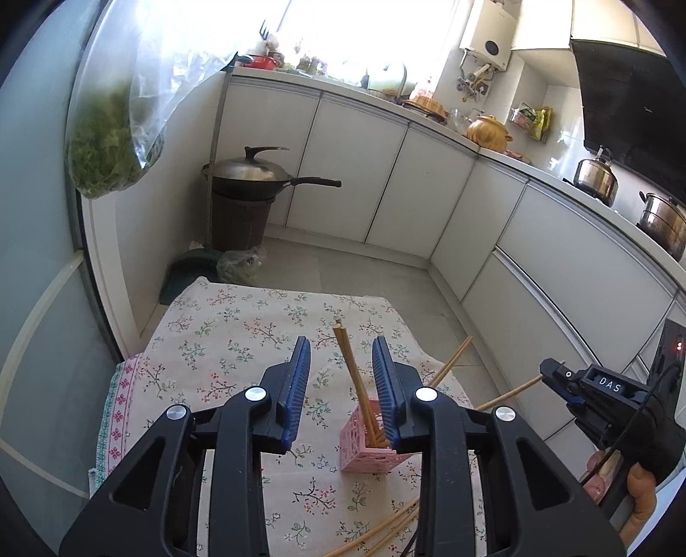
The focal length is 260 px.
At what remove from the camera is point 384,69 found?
108.0 cm

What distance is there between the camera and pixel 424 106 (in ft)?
3.693

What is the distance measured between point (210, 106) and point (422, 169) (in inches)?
38.58

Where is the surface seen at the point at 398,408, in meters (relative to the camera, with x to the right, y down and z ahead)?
(0.018, 0.041, 0.076)

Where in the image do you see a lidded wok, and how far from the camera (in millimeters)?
[253, 171], 814 millimeters

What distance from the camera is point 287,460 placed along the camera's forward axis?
0.289 m

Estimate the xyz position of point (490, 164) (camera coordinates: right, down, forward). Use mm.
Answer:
(704, -550, 1035)

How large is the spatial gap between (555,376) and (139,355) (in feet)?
1.837

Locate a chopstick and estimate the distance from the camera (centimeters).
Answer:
[509,393], 21.3 centimeters

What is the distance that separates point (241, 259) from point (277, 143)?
1.828 feet

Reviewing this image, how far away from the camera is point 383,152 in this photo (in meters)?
1.086

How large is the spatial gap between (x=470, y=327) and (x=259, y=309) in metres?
0.983

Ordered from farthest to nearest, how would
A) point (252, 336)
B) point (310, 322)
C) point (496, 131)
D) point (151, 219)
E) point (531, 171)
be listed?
point (496, 131) > point (531, 171) > point (151, 219) > point (310, 322) > point (252, 336)

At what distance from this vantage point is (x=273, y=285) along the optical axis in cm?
102.3

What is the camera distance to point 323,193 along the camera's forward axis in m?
1.175

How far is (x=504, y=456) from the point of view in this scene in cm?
5.0

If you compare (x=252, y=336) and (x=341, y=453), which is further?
(x=252, y=336)

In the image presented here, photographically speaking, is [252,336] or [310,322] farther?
[310,322]

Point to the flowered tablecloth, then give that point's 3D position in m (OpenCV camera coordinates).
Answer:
[223,342], at (-0.204, 0.108, 0.410)

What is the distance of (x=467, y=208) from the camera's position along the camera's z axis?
3.923ft

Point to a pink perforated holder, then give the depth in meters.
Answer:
(365,454), 0.253 meters
